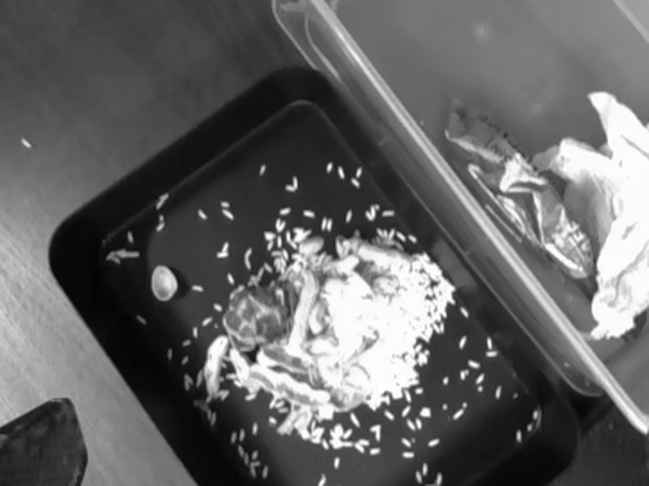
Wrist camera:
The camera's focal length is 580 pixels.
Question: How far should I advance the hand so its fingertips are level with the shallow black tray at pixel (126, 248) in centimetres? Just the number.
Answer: 24.3

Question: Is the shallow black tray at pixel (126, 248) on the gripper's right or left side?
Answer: left

